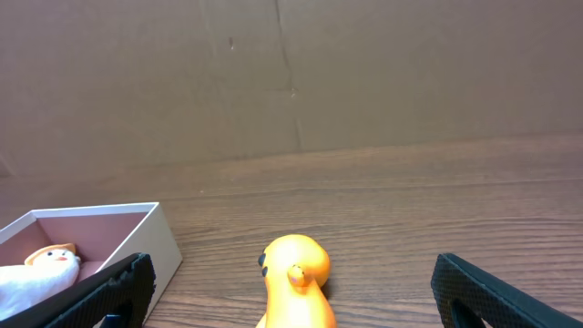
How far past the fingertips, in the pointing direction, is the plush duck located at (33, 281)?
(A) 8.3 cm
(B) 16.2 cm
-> B
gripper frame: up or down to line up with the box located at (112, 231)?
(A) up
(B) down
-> B
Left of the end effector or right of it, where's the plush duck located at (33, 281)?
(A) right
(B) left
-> B
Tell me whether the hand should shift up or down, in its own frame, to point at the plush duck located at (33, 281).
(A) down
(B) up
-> A
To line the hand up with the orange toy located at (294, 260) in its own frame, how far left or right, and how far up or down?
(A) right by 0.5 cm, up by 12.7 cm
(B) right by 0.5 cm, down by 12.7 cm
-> B
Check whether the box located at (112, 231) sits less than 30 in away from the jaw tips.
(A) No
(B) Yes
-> B
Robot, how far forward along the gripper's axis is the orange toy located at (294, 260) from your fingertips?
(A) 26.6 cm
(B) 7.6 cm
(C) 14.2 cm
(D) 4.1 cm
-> C
